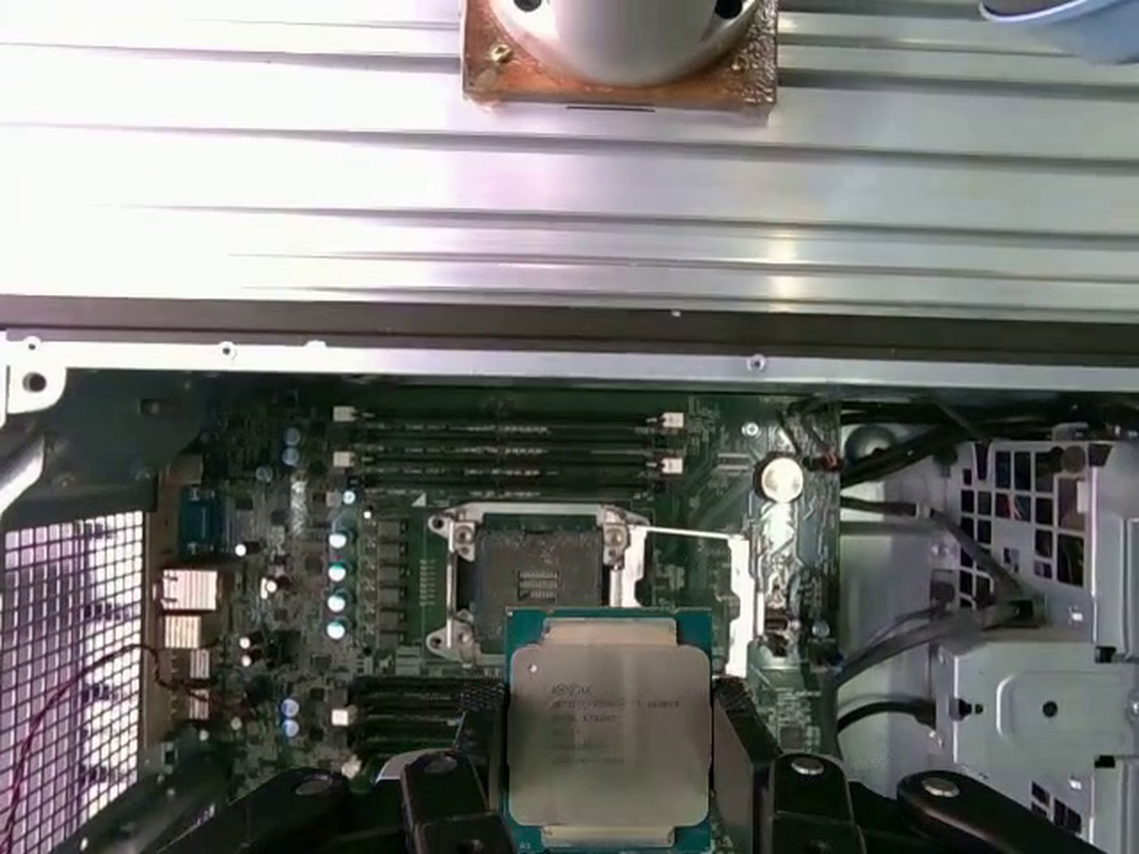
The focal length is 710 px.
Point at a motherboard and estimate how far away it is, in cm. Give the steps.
Location: (374, 520)
Edges: (218, 585), (837, 585)
Size in pixels = 837 - 218 = 619 px
Actual size ≈ 28.5 cm
Depth = focal length * actual size / size in pixels = 710 * 28.5 / 619 = 32.7 cm
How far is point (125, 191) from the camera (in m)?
0.35
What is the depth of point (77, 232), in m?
0.35
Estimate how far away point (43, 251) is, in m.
0.35
